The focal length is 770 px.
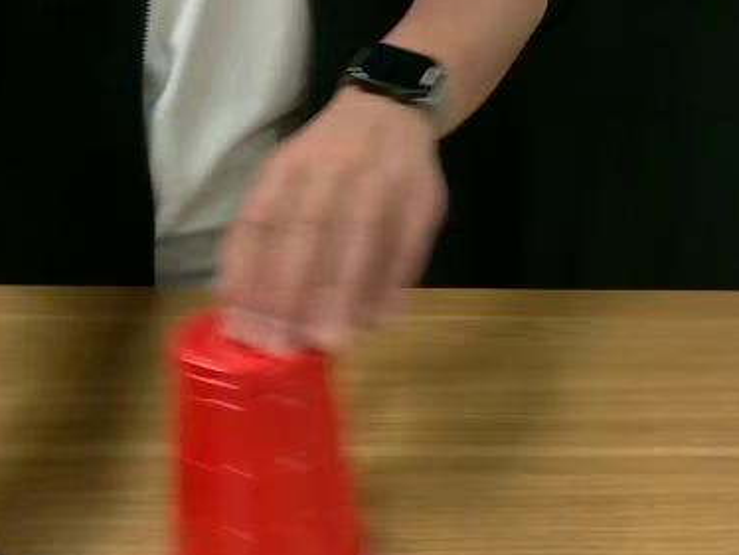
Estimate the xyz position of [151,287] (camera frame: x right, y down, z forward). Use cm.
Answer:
(-18.1, 0.9, 64.4)

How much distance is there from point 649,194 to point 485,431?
58.3cm

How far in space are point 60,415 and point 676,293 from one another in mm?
475

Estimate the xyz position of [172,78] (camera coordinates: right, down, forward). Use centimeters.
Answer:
(-15.0, -15.3, 60.0)

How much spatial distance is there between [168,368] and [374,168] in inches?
9.80

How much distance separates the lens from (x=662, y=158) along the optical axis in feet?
2.969

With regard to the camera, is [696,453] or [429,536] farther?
[696,453]

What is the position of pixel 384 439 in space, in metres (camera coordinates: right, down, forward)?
(0.009, 0.093, 0.436)

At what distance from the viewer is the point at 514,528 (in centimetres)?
36.5

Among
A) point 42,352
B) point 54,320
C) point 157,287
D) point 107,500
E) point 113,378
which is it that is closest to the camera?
point 107,500

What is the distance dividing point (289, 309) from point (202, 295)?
13.62 inches

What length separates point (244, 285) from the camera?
30.8 cm

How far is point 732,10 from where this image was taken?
847 millimetres

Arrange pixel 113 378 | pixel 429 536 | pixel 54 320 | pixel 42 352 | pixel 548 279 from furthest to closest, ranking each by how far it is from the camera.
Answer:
pixel 548 279 → pixel 54 320 → pixel 42 352 → pixel 113 378 → pixel 429 536

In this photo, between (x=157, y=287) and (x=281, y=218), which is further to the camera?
(x=157, y=287)

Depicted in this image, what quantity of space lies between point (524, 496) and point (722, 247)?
695 mm

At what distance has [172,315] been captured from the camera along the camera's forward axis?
593 millimetres

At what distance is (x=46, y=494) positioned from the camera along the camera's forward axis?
1.289 ft

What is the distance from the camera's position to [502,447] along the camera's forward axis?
42.8 centimetres

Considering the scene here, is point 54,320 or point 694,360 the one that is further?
point 54,320

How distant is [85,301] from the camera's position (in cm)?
61.9

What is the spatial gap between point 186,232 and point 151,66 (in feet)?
0.450

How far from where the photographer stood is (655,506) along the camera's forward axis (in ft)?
1.241
